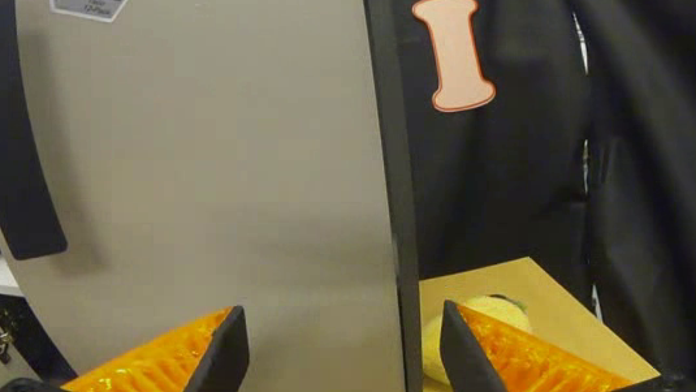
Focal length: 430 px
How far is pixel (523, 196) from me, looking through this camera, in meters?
approximately 0.951 meters

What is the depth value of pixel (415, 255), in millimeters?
approximately 316 millimeters

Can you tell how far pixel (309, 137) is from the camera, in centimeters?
approximately 24.8 centimeters

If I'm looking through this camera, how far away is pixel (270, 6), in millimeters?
approximately 210 millimeters

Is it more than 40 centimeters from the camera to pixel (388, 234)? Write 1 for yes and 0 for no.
0

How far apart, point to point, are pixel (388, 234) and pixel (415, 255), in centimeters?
approximately 3.6 centimeters

